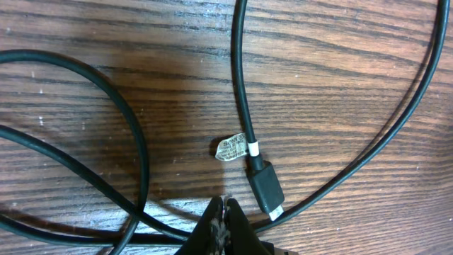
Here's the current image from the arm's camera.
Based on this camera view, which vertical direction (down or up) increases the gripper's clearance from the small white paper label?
down
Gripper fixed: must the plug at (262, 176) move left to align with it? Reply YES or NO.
YES
